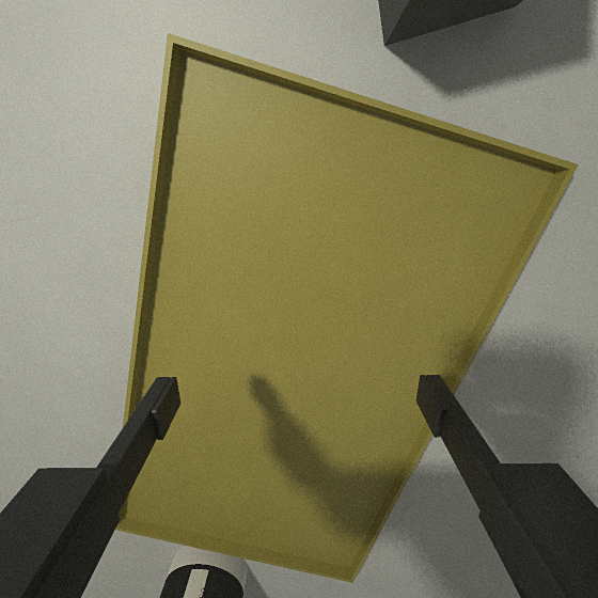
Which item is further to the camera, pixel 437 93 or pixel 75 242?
pixel 75 242

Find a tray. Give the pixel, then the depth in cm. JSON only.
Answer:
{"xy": [310, 301], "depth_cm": 16.8}

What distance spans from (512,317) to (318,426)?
0.400ft

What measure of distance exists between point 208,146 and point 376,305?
10.9 centimetres

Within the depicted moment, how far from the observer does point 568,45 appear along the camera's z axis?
0.130 metres

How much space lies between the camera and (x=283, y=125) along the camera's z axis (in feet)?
0.461

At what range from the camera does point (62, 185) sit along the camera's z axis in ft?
0.509

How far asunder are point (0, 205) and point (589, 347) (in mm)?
310

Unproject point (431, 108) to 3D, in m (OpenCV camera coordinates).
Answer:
(0.057, -0.081, 0.139)

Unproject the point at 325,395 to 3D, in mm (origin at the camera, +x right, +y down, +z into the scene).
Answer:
(15, 55, 187)

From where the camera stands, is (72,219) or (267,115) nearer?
(267,115)

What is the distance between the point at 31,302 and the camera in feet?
0.581

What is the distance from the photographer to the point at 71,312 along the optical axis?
0.178m

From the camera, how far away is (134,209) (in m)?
0.158

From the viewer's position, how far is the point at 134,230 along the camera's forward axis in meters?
0.161

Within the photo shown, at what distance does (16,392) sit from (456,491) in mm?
283

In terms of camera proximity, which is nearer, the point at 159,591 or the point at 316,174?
the point at 316,174

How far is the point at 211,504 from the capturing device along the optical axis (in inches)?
8.69
